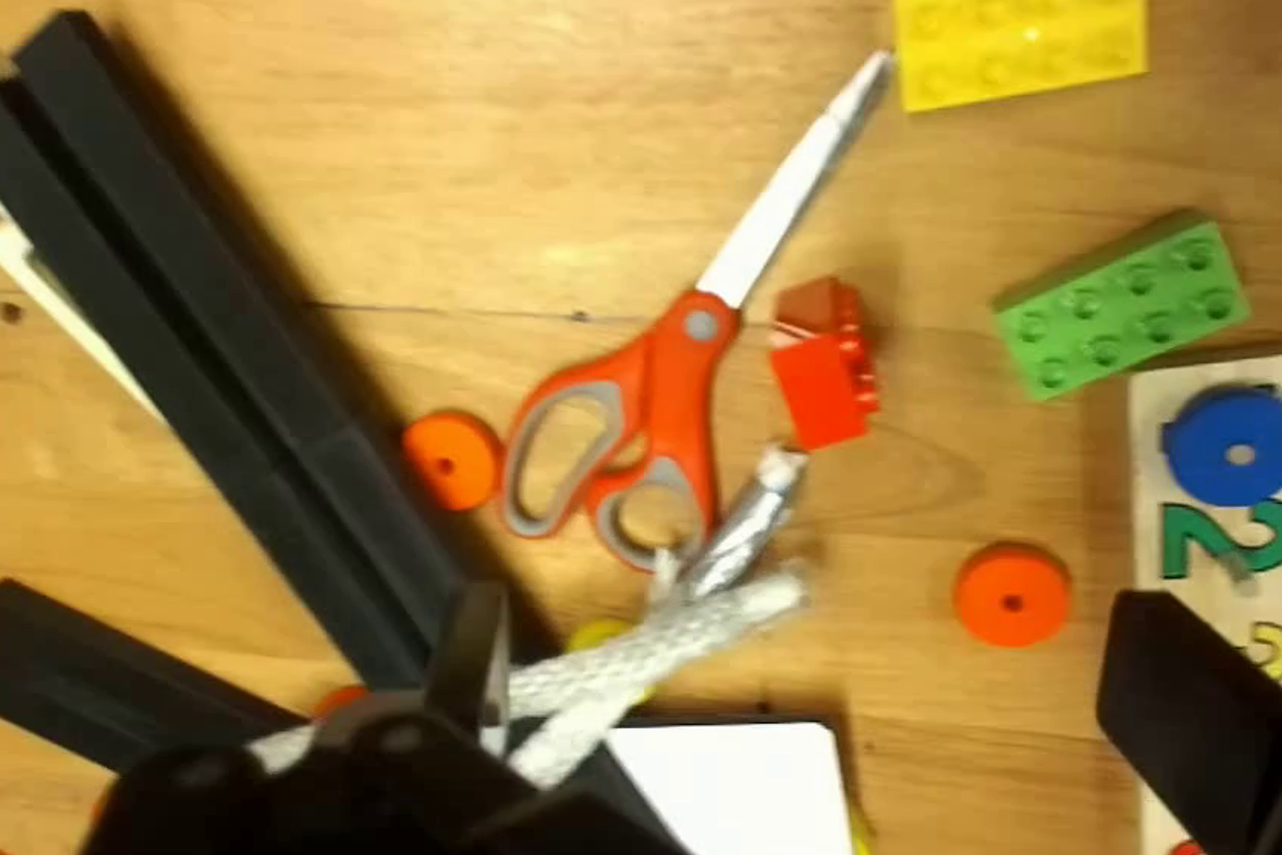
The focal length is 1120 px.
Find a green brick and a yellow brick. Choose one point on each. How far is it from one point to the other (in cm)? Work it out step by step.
Green brick: pixel (1148, 295), depth ≈ 32.8 cm
Yellow brick: pixel (1018, 32), depth ≈ 30.8 cm
Gap in the image plane ≈ 8.3 cm
Depth gap = 32.8 - 30.8 = 2.0 cm
Total distance = √(gap in the image plane² + depth gap²) = √(8.3² + 2.0²) = 8.5 cm
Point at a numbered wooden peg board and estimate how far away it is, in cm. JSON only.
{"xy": [1229, 414], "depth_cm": 33.9}
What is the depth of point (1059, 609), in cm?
39.0
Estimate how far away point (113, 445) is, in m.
0.449
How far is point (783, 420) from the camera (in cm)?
39.1
